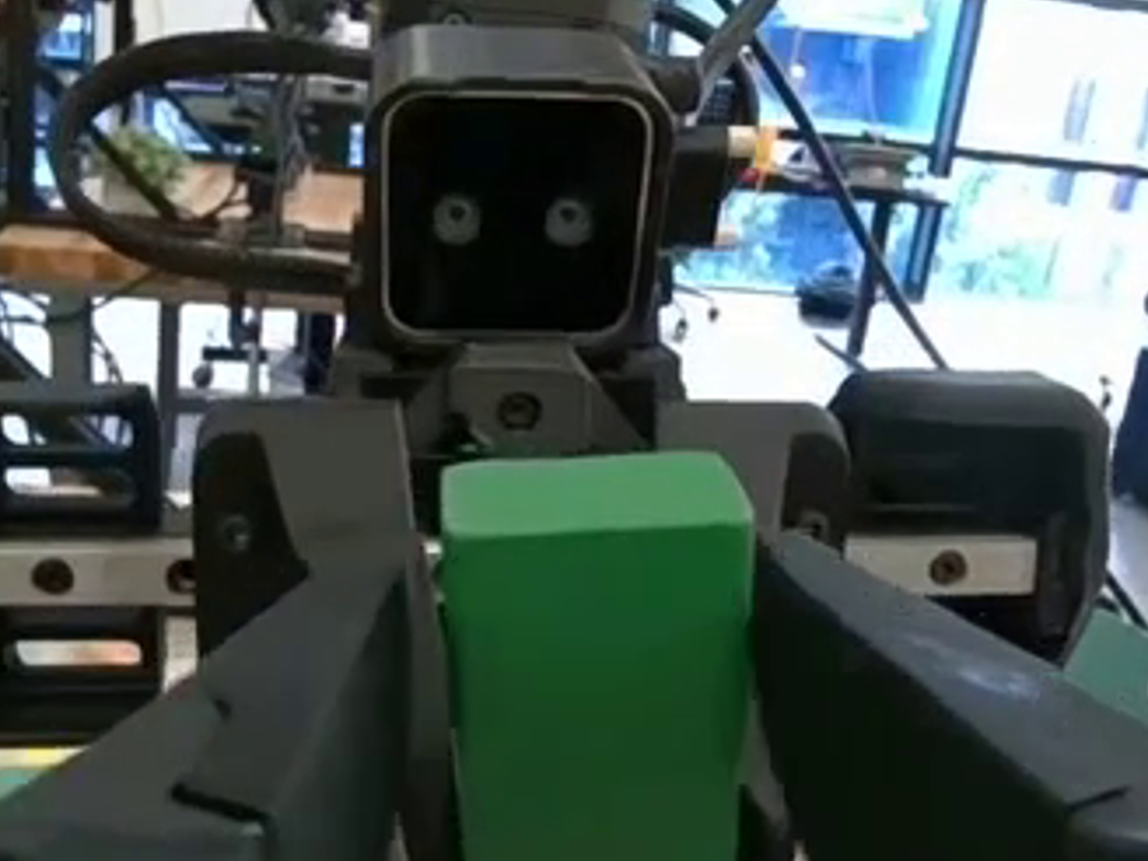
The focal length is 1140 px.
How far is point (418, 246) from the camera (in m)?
0.185
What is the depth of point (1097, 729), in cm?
6.8
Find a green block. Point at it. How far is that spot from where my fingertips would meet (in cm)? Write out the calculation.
Where the fingertips would meet: pixel (605, 590), depth ≈ 10.9 cm
Green block: pixel (593, 544), depth ≈ 9.1 cm
Ahead = object depth − fingertip depth = 9.1 − 10.9 = -1.8 cm
Right of the fingertips ≈ -0.3 cm
Down from the fingertips ≈ -0.7 cm
Distance = √(ahead² + right² + down²) = √((-1.8)² + (-0.3)² + (-0.7)²) = 2.0 cm
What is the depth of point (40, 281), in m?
1.564
